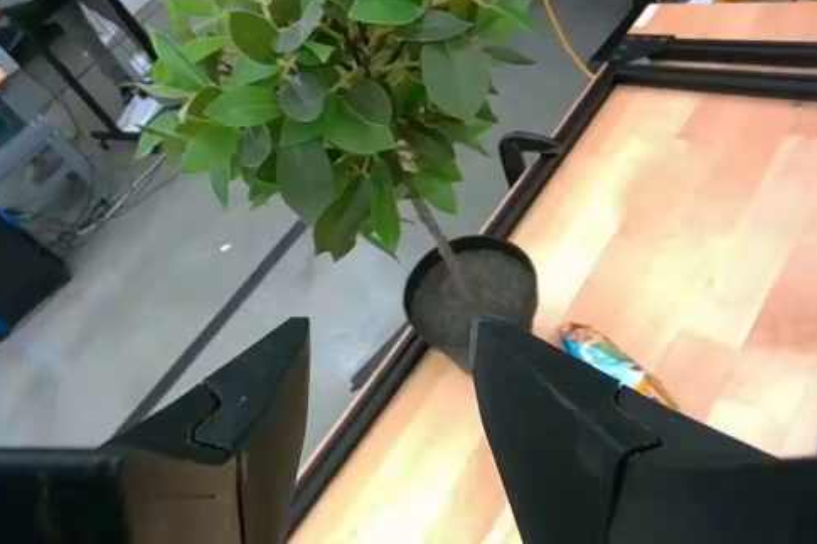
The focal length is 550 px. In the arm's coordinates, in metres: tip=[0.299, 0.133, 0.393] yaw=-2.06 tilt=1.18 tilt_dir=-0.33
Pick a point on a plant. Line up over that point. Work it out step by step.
Plant: at (331, 74)
Going straight down, the gripper lands: below the picture
Gap right in the picture ≈ -0.021 m
Gap up in the picture ≈ 0.167 m
Picture right, in the arm's axes = (cos(yaw), sin(yaw)) = (cos(-2.06), sin(-2.06)) = (-0.470, -0.883)
Picture up, in the arm's axes = (-sin(yaw), cos(yaw)) = (0.883, -0.470)
Move = gap right · picture right + gap up · picture up = -0.021 · (-0.470, -0.883) + 0.167 · (0.883, -0.470) = (0.157, -0.060) m
Target = tip + move = (0.299, 0.133) + (0.157, -0.060) = (0.456, 0.073) m
Distance to move = √(0.157² + (-0.060)²) = 0.168 m
Already lined up (within 0.02 m)? 0.168 ≥ 0.02, so no
